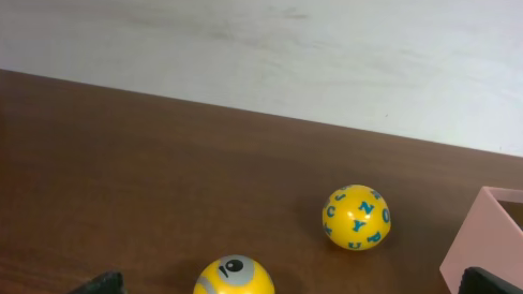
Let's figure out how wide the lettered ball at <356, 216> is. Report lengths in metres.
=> 0.063 m
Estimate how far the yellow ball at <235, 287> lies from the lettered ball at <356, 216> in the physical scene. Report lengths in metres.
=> 0.136 m
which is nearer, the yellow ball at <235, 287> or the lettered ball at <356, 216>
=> the yellow ball
